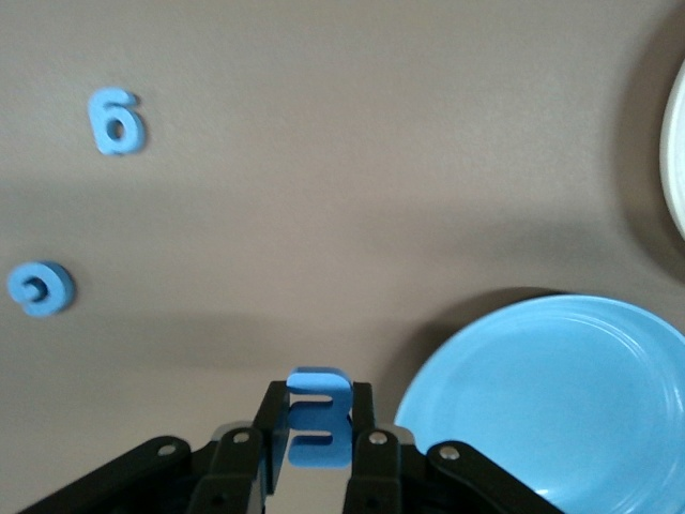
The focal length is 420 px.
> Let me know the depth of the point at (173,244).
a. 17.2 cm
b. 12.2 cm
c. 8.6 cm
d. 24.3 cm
d
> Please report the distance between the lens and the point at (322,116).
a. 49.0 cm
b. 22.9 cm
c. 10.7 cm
b
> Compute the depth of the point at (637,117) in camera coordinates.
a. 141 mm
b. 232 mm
b
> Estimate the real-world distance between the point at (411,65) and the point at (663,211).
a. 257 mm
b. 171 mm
b
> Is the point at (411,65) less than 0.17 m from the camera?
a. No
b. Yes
a
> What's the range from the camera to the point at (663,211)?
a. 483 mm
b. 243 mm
b
